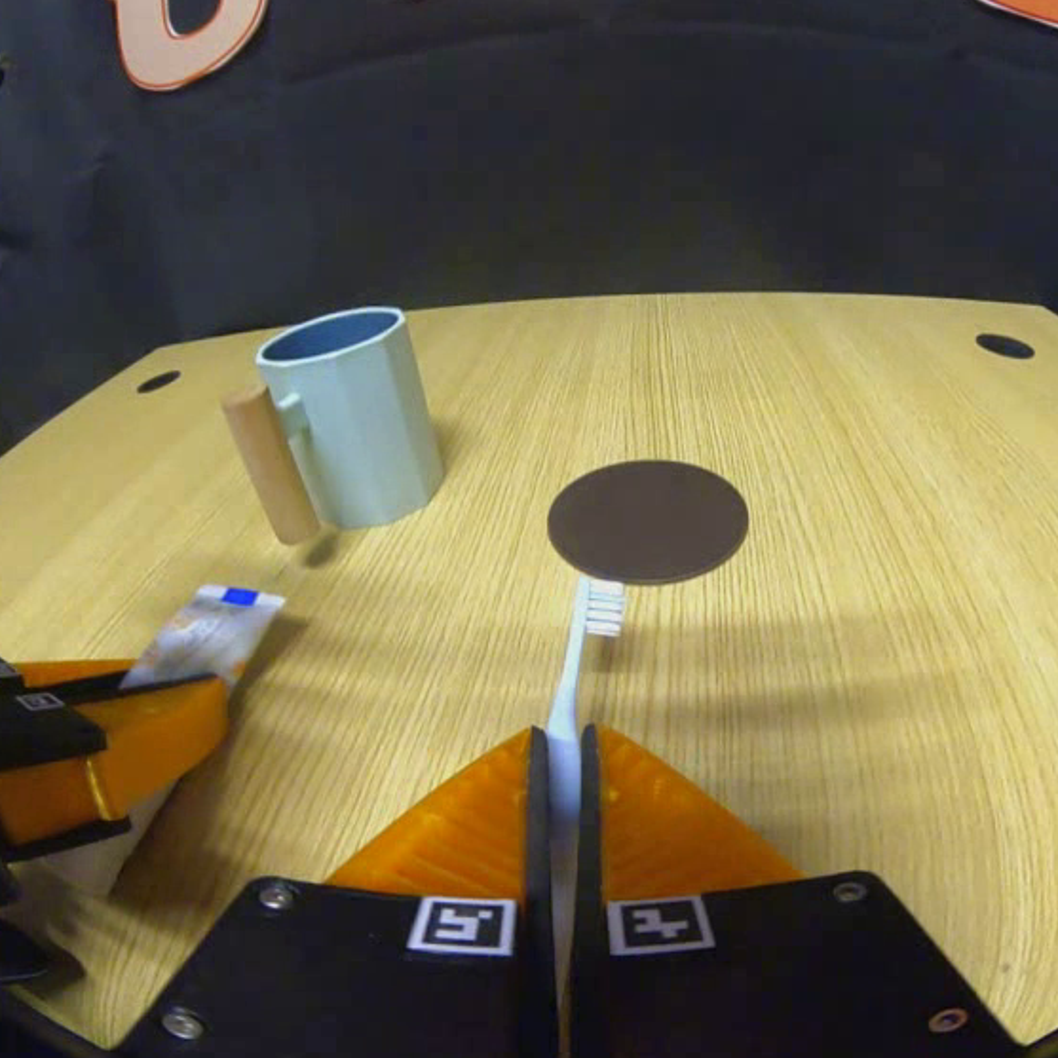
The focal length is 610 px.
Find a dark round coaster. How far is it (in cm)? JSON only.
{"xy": [646, 519], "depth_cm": 25.5}
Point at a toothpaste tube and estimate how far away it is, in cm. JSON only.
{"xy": [207, 642], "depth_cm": 18.8}
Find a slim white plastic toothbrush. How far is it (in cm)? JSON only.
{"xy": [595, 595], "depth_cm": 18.2}
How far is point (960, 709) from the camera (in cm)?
15.1
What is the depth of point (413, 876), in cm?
7.8
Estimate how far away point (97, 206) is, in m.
0.537
